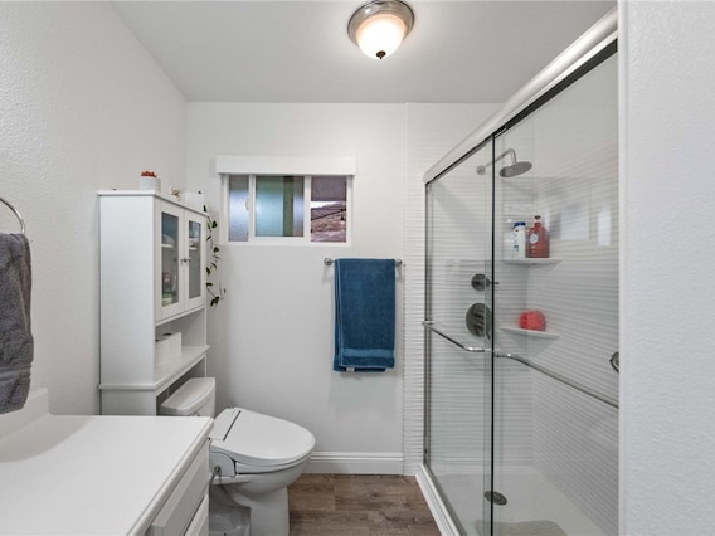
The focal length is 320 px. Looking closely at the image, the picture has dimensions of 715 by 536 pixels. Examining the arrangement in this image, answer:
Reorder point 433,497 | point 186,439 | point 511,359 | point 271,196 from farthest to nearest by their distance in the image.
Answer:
point 271,196 > point 433,497 > point 511,359 > point 186,439

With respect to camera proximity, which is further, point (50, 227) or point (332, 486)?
point (332, 486)

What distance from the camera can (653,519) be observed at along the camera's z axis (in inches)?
19.7

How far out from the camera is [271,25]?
1.29 meters

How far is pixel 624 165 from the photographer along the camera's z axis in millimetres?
557

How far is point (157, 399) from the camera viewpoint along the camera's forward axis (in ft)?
4.56

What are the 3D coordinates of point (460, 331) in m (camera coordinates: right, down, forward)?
(0.50, 0.31, 1.59)

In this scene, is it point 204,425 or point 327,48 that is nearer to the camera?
point 204,425

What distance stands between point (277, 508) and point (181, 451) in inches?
35.3

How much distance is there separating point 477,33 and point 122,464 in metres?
1.91

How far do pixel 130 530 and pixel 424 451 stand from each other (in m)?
1.73

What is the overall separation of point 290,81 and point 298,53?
231 mm

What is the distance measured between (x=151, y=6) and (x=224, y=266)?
48.2 inches

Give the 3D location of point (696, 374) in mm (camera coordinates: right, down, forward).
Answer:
(454, 143, 452)

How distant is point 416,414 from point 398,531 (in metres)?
0.59

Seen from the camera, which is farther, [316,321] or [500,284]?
[316,321]

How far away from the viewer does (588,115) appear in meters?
0.89

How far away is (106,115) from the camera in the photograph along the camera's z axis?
1.15 metres

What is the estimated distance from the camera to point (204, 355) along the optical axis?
163 centimetres

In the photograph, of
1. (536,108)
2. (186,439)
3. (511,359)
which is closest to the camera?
(186,439)

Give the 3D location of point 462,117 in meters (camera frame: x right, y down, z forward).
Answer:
(0.64, -0.92, 1.97)

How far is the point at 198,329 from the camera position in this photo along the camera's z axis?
1677 mm

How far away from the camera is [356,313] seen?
1.85 meters
